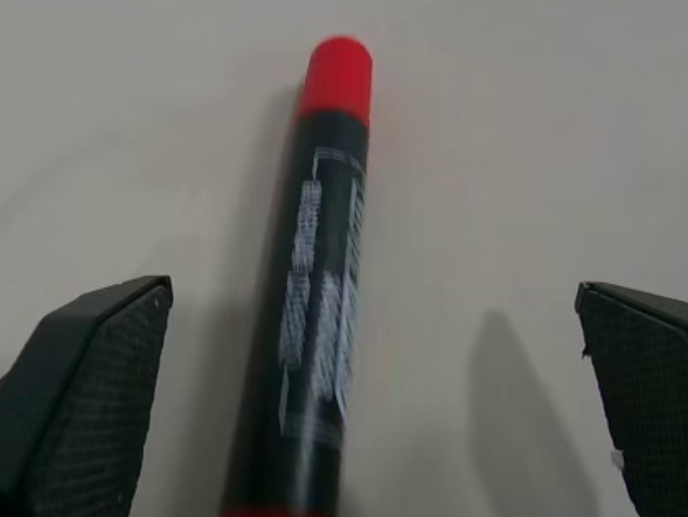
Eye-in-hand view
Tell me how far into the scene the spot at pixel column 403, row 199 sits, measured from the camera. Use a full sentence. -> The depth of the spot at pixel column 403, row 199 is 14.9 cm.
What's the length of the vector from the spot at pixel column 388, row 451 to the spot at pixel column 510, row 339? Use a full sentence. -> Taking depth into account, the spot at pixel column 388, row 451 and the spot at pixel column 510, row 339 are 3.2 cm apart.
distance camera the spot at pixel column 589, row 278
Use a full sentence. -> The spot at pixel column 589, row 278 lies at roughly 13.1 cm from the camera.
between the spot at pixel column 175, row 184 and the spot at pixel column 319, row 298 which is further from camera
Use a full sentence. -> Comparing how far the spot at pixel column 175, row 184 and the spot at pixel column 319, row 298 are from the camera, the farther is the spot at pixel column 175, row 184.
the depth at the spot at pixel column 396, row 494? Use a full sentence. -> Relative to the camera, the spot at pixel column 396, row 494 sits at a depth of 10.8 cm.
